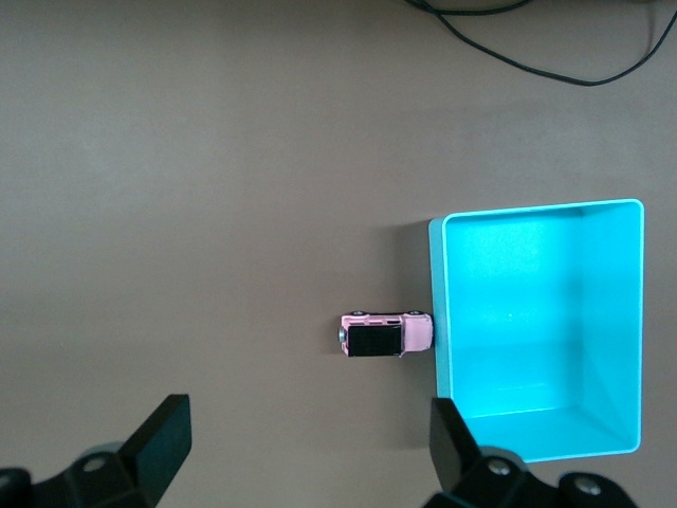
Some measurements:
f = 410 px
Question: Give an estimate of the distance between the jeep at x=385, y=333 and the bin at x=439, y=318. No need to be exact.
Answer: 7 centimetres.

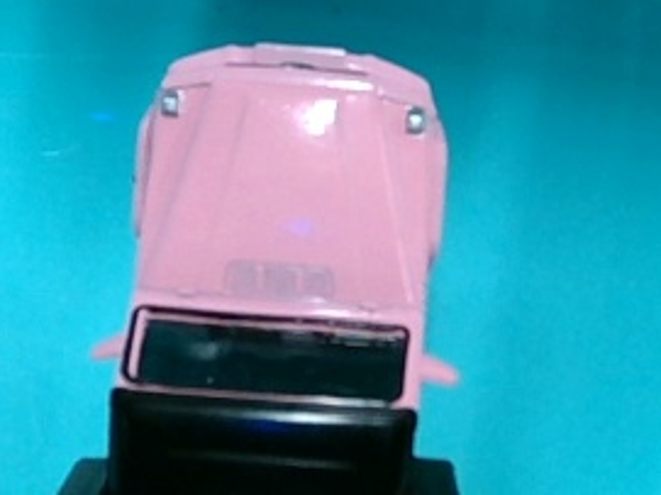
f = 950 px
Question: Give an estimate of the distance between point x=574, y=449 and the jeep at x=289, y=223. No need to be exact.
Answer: 13 centimetres.

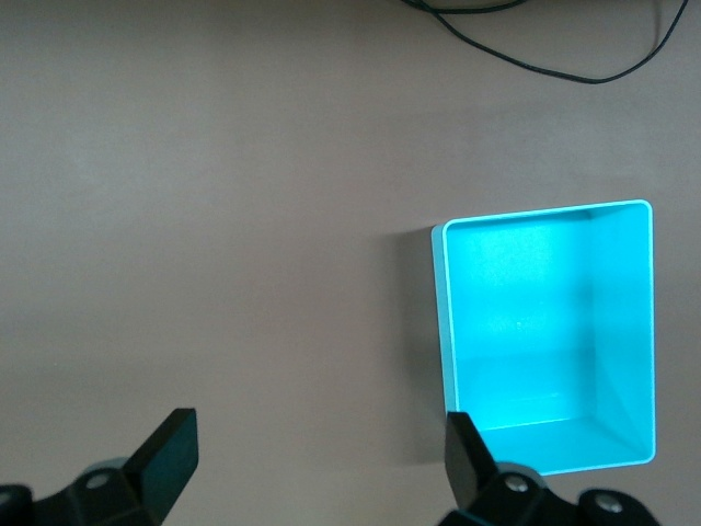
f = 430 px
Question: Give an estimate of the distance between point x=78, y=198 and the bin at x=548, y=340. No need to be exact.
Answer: 66 centimetres.

